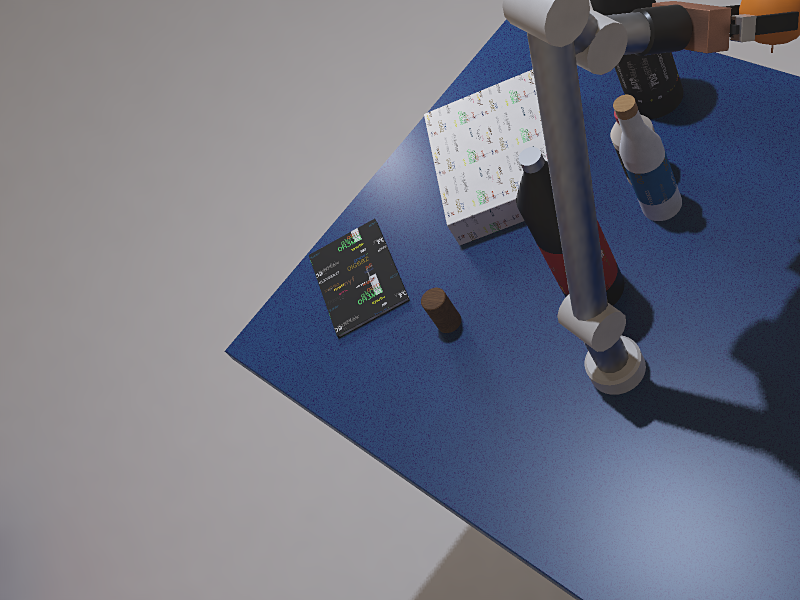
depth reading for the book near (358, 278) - 1.88 m
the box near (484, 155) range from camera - 1.85 m
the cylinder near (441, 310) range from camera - 1.71 m
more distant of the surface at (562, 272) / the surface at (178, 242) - the surface at (178, 242)
